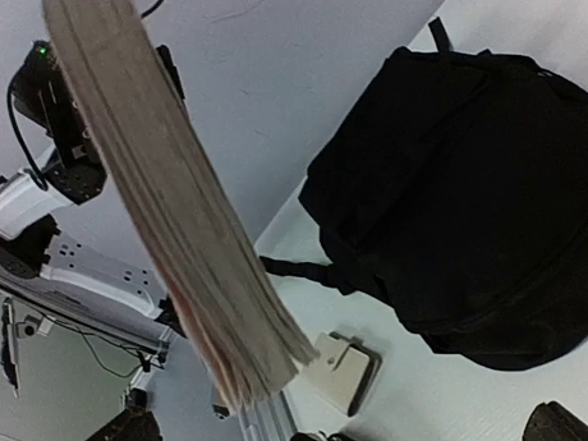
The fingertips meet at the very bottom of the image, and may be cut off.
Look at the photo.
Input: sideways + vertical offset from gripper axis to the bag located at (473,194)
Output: Right 4.1 inches, down 2.3 inches.
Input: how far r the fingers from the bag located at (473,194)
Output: 11.5 inches.
